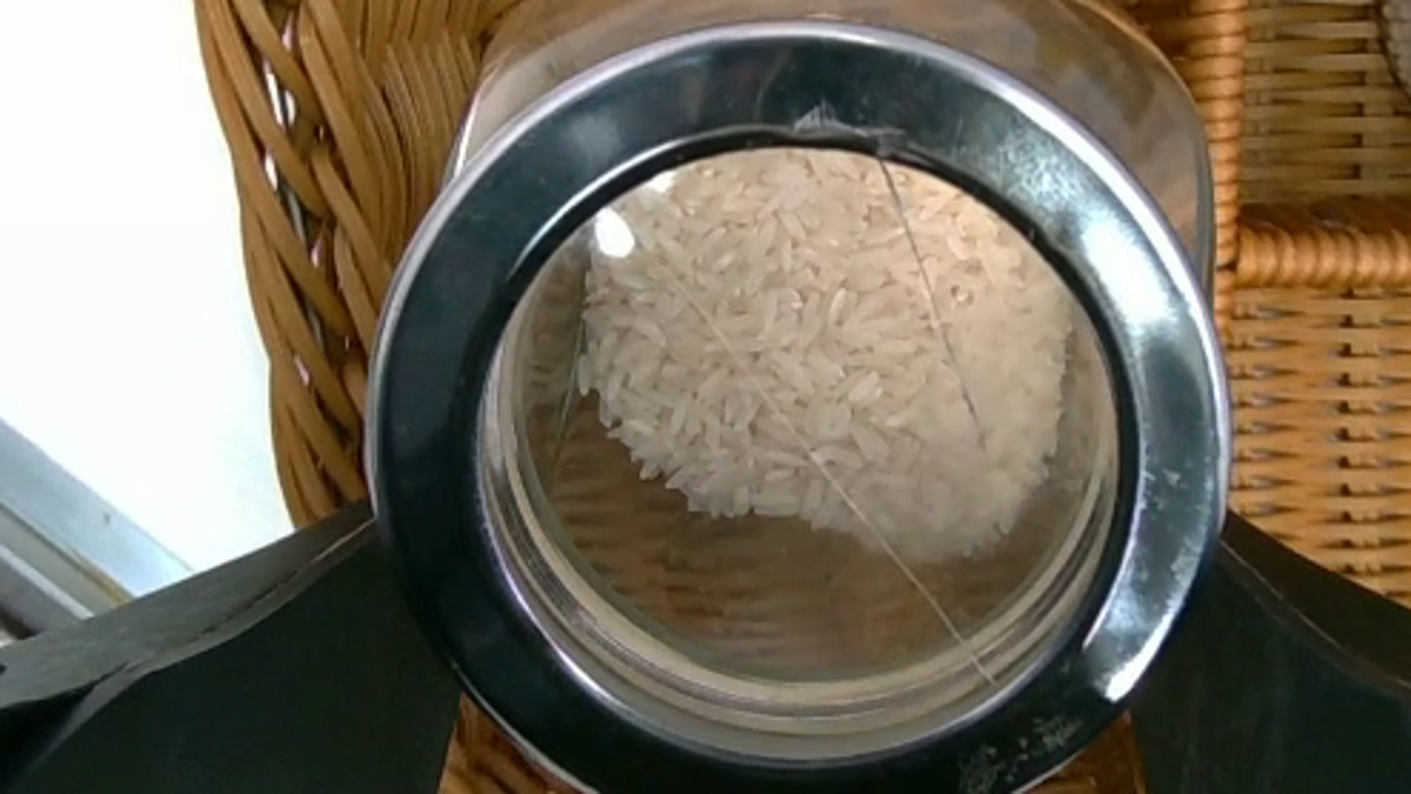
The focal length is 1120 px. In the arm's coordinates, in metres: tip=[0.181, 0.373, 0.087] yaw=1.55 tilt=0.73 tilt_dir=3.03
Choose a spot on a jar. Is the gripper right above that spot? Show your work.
Jar: at (801, 406)
Spot straight below the gripper: (801, 484)
Offset right in the picture ≈ -0.002 m
Offset up in the picture ≈ 0.018 m
Picture right, in the arm's axes = (cos(yaw), sin(yaw)) = (cos(1.55), sin(1.55)) = (0.021, 1.000)
Picture up, in the arm's axes = (-sin(yaw), cos(yaw)) = (-1.000, 0.021)
Move = offset right * picture right + offset up * picture up = -0.002 * (0.021, 1.000) + 0.018 * (-1.000, 0.021) = (-0.018, -0.002) m
Target = tip + move = (0.181, 0.373) + (-0.018, -0.002) = (0.163, 0.371) m
Length of the move = sqrt((-0.018)^2 + (-0.002)^2) = 0.018 m
Lined up (within 0.02 m)? 0.018 < 0.02, so yes
